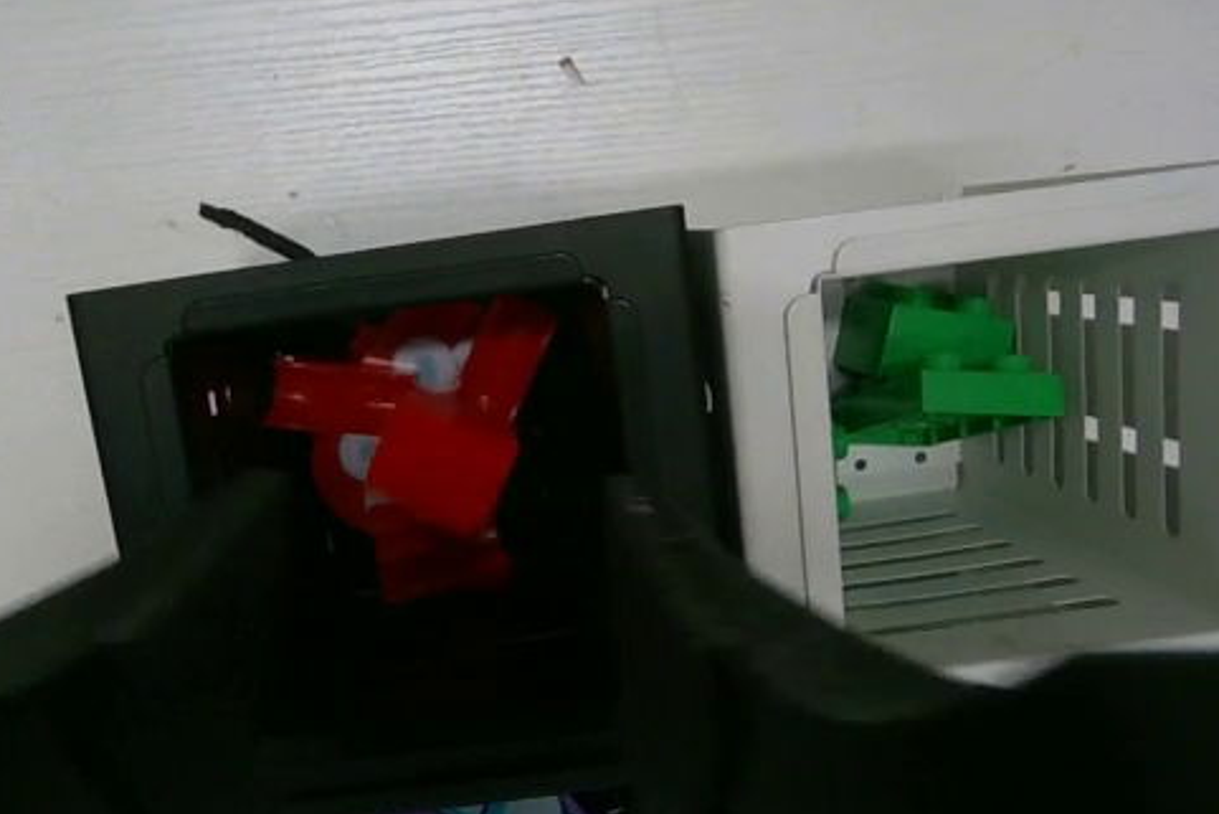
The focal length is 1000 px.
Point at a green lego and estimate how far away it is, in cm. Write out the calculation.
Position in the image: (893, 325)
Edge pixels: (840, 329), (1012, 329)
Span in the image = 1012 − 840 = 172 px
True span ≈ 4.2 cm
Depth = focal length × true span ÷ span in the image = 1000 × 4.2 ÷ 172 = 24.4 cm
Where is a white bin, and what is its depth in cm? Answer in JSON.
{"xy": [1085, 528], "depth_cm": 22.2}
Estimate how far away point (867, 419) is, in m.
0.260
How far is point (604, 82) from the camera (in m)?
0.289
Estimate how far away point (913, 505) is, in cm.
27.6
